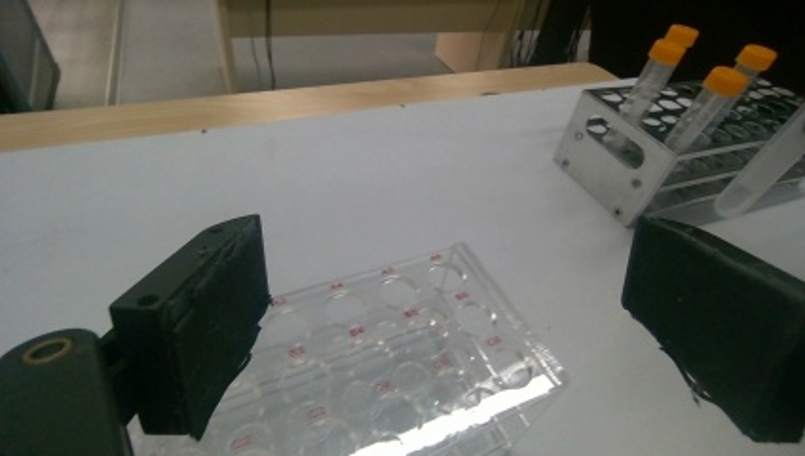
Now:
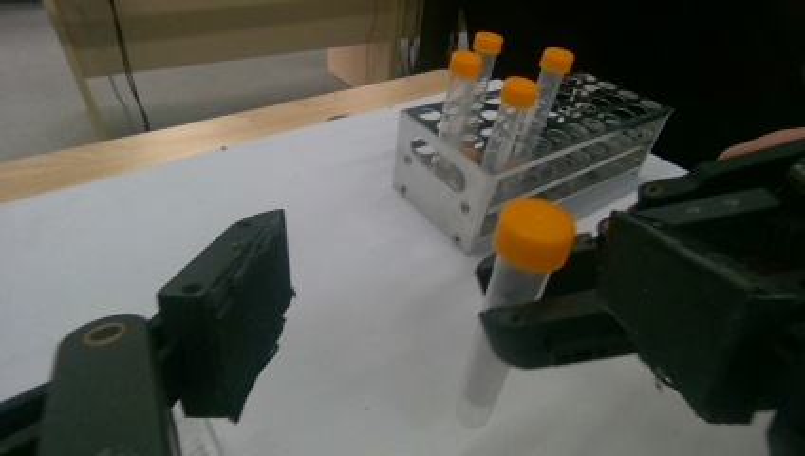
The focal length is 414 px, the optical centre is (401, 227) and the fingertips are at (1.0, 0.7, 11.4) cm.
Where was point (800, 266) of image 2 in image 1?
out of view
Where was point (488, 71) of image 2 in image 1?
[675, 62]
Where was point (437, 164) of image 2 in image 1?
[608, 143]
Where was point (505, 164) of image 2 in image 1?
[689, 147]
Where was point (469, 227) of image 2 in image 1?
[637, 201]
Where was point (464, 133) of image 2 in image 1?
[646, 117]
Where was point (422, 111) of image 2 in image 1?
[604, 92]
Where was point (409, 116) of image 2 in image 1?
[592, 96]
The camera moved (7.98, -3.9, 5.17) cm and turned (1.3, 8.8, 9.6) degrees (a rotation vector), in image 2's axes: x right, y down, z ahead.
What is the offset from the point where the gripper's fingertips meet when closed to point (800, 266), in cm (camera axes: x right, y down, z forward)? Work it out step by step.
In image 1: out of view, so can't triangulate
Depth ≈ 12.2 cm
Right of the camera ≈ 11.9 cm
Down from the camera ≈ 1.2 cm
From the fingertips = (right, down, depth) - fingertips = (11.9, 1.2, 12.2) - (1.0, 0.7, 11.4) = (10.9, 0.5, 0.8) cm
Would closing now pinch that exact spot? no
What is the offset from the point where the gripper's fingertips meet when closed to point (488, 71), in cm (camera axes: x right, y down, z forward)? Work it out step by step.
In image 1: (675, 62)
Lens distortion: small
Corrected for the turn = (675, 62) rotated by (-1.3, -8.8, -9.6) degrees = (563, 50)
Disparity in x = 563 - 488 = 75 px
Pixels from centre = 563 - 401 = 162 px
Depth = (focal length · move right - pixels from centre · move ahead) / disparity = (414 · 7.98 - 162 · 5.17) / 75 = (3303.72 - 837.54) / 75 = 2466.18 / 75 = 32.9 cm
Right of the camera = (x - centre x) · depth / focal length = (488 - 401) · 32.9 / 414 = 6.9 cm
Down from the camera = (y - centre y) · depth / focal length = (71 - 227) · 32.9 / 414 = -12.4 cm
From the fingertips = (right, down, depth) - fingertips = (6.9, -12.4, 32.9) - (1.0, 0.7, 11.4) = (5.9, -13.1, 21.5) cm
Would closing now pinch that exact spot? no
